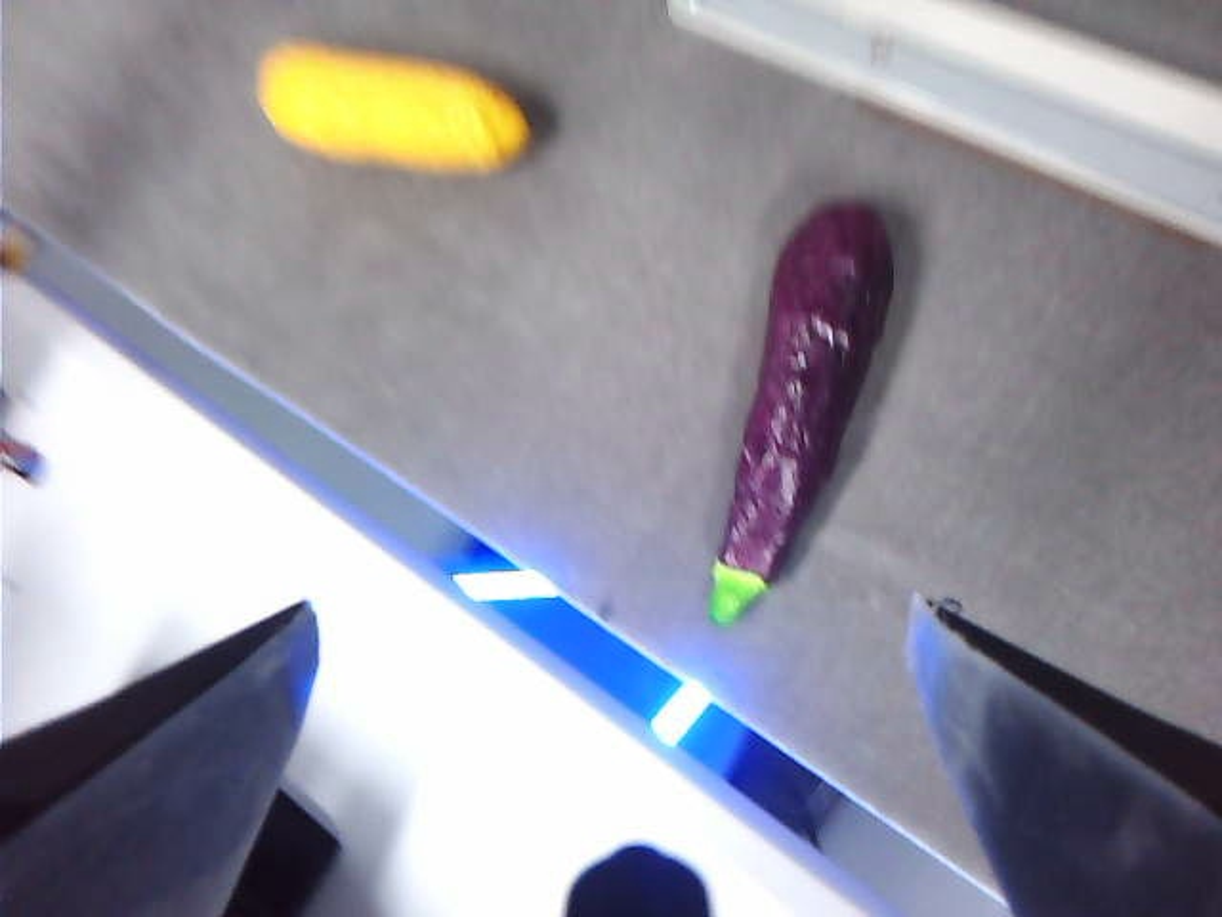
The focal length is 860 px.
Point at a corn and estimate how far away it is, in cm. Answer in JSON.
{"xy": [394, 111], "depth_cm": 36.5}
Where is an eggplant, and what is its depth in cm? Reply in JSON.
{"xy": [800, 402], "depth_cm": 31.2}
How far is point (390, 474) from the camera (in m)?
0.41
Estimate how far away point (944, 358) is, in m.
0.33
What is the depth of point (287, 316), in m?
0.43
